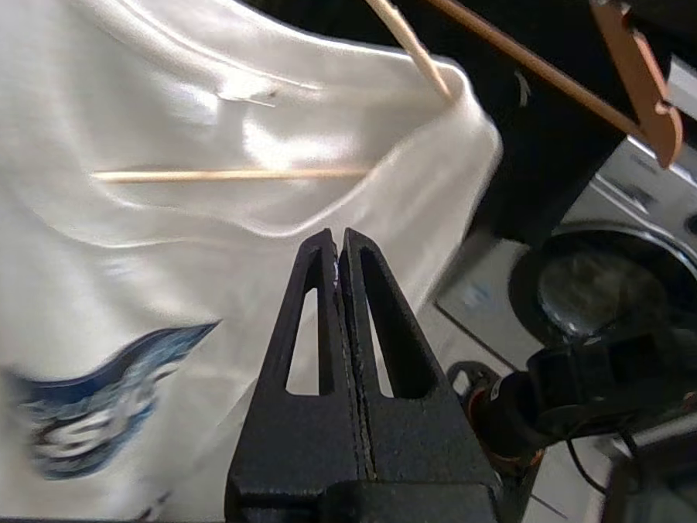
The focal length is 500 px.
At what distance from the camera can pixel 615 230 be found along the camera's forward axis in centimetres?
113.2

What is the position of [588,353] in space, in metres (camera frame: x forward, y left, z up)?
(0.465, -0.209, -0.081)

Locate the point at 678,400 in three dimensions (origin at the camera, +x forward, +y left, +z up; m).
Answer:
(0.425, -0.259, -0.111)

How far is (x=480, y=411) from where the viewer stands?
1.919ft

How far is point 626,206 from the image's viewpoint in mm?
1099

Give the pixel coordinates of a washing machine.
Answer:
[617,276]

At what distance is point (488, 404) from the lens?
0.571 m

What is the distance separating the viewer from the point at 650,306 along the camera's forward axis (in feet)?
3.994

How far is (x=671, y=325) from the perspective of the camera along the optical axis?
43.1 centimetres

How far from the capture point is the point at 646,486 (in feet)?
4.463

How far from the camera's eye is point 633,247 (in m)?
1.142
